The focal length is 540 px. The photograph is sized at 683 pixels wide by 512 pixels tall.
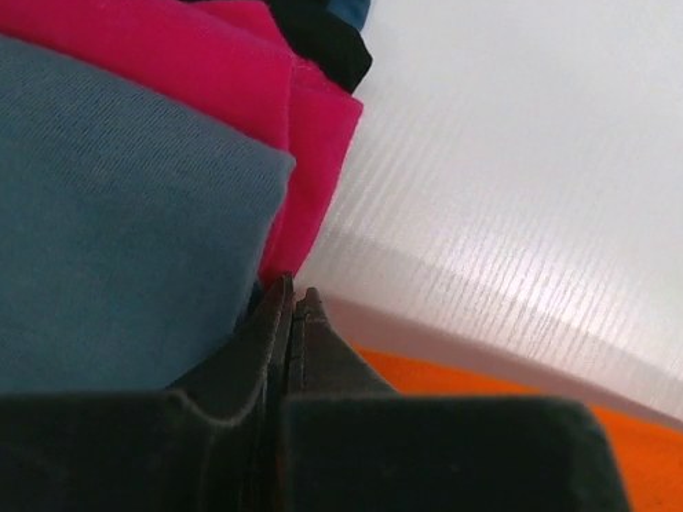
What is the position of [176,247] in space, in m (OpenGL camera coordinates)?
(-0.031, 0.002, -0.099)

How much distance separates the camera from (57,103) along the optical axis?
0.098 meters

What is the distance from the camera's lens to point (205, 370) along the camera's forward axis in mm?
89

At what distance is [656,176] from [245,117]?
0.180 meters

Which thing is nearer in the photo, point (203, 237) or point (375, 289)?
point (203, 237)

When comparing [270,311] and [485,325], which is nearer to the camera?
[270,311]

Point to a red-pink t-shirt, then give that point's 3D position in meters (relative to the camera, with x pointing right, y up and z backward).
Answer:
(87, 19), at (-0.052, 0.049, -0.106)

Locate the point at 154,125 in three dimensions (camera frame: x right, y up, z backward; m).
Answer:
(-0.036, 0.025, -0.101)

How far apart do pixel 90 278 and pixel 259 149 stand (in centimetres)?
4.0

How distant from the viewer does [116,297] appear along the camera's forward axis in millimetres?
99

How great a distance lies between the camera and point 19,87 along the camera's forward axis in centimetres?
9.8

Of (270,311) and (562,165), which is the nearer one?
(270,311)

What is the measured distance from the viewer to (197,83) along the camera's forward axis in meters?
0.110

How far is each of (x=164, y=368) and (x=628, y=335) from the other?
0.193 meters

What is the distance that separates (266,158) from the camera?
105mm

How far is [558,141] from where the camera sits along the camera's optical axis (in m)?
0.210

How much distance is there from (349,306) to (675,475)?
0.151 meters

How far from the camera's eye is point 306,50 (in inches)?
5.84
